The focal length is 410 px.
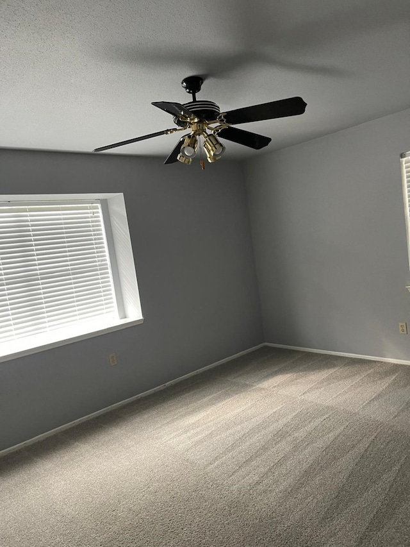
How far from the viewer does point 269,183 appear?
15.5 feet

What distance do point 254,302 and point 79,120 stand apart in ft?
10.1

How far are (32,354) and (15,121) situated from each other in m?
1.76

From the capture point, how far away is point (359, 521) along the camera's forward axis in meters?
1.94

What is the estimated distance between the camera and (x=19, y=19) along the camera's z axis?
1.56 m

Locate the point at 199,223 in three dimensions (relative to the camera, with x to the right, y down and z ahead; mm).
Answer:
(-60, -547, 4520)

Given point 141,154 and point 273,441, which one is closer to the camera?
point 273,441

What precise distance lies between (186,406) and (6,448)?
1.43 meters

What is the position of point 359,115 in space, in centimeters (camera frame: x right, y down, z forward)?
(132, -135, 354)

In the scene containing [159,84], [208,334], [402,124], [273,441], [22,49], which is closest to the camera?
[22,49]

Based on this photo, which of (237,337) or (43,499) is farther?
(237,337)

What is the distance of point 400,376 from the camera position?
11.8 feet

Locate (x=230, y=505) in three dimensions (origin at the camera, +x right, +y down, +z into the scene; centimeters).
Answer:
(14, 122, 217)

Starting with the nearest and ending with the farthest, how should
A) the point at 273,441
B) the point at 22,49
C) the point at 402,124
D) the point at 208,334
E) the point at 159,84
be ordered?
the point at 22,49 < the point at 159,84 < the point at 273,441 < the point at 402,124 < the point at 208,334

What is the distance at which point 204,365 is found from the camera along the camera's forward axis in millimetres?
4512

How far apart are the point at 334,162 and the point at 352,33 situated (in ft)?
7.09

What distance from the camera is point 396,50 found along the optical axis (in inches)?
89.7

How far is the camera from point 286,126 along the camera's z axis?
3594 millimetres

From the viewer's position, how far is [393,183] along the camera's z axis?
12.2ft

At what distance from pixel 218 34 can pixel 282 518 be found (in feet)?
7.57

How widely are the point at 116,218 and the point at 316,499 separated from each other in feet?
9.70

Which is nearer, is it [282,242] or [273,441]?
[273,441]

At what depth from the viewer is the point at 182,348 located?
432cm
